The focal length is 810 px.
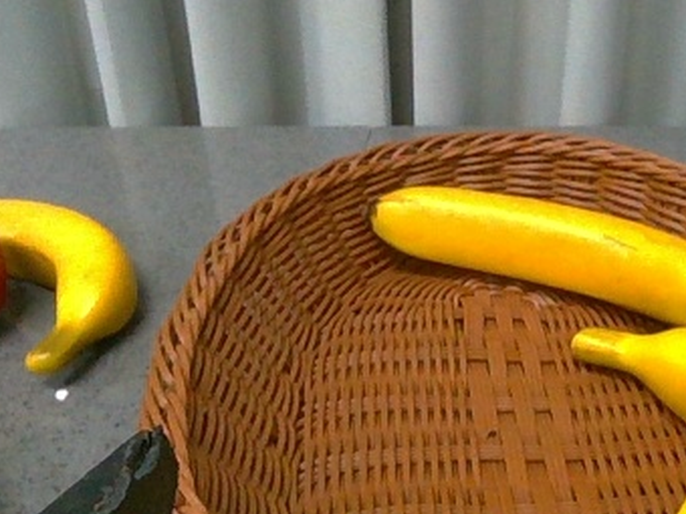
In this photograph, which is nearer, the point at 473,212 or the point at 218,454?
the point at 218,454

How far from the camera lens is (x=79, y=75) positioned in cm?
68.6

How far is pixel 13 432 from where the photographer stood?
34.6 cm

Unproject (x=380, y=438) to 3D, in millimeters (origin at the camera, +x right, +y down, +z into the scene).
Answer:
(15, 72, 316)

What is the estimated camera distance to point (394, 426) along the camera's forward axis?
0.322m

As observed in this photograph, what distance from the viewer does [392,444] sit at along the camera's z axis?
12.32 inches

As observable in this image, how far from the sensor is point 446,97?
63.8 cm

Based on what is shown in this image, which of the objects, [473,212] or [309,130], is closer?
[473,212]

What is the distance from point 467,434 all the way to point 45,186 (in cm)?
37.5

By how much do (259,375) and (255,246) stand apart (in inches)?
2.26

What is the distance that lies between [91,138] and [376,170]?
320 mm

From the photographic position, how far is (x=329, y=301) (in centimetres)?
38.6

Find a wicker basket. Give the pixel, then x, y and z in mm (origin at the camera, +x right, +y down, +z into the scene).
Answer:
(269, 436), at (-27, 67, 304)

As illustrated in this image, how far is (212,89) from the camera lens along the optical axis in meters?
0.649

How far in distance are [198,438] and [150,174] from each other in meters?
0.353

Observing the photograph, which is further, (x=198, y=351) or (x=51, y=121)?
(x=51, y=121)

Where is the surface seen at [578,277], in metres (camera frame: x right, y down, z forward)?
(0.110, 0.009, 0.368)

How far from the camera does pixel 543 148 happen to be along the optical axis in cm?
41.2
